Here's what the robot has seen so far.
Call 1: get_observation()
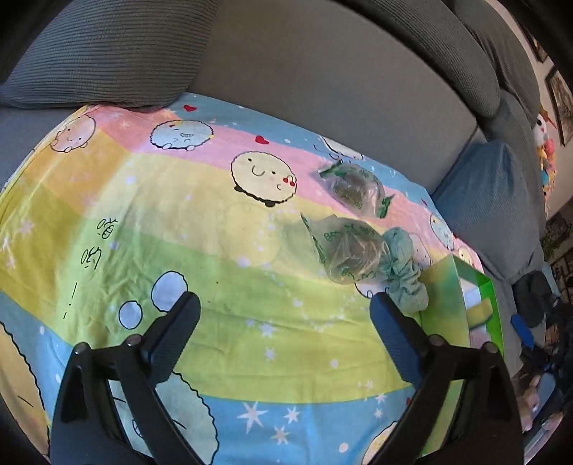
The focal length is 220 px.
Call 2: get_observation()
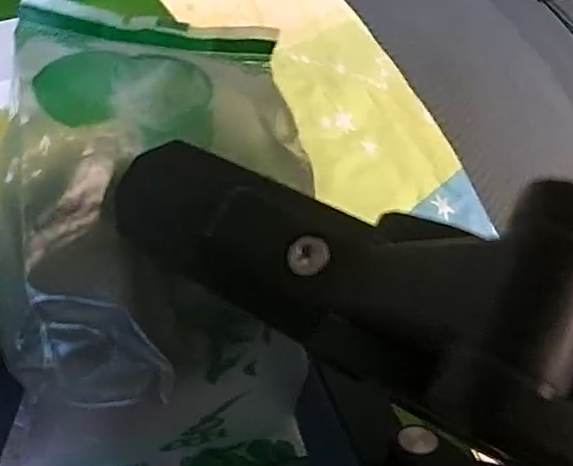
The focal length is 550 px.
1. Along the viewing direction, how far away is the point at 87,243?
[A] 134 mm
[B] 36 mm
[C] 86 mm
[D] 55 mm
C
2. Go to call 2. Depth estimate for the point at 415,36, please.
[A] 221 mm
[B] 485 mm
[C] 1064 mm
B
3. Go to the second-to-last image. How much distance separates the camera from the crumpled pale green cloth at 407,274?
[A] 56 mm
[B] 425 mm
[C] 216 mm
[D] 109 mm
C
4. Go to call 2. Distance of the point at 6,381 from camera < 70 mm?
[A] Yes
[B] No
B
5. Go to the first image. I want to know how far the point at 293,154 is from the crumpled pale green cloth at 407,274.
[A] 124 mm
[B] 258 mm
B
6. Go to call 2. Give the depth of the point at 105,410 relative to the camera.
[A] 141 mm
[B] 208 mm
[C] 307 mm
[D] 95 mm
D
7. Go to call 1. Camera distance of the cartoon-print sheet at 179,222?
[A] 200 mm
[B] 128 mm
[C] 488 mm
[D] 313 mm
A
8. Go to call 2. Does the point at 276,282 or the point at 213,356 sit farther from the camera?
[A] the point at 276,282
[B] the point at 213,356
B
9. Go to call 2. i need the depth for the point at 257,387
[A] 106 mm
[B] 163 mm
A
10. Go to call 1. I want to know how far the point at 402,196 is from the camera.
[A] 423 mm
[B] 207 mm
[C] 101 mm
A
